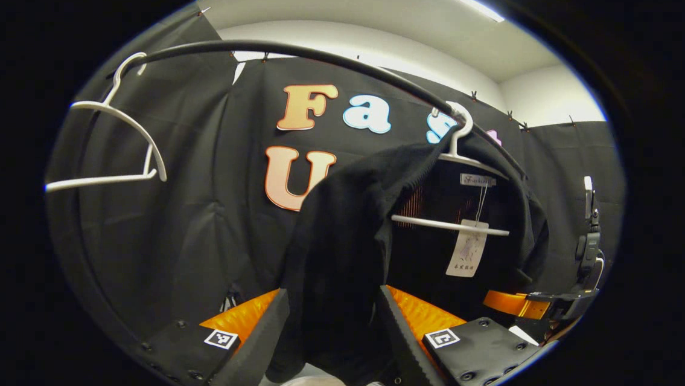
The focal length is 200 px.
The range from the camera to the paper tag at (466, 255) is 22 cm.
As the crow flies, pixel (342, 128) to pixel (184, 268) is 106 cm.
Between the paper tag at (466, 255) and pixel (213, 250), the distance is 101 cm.
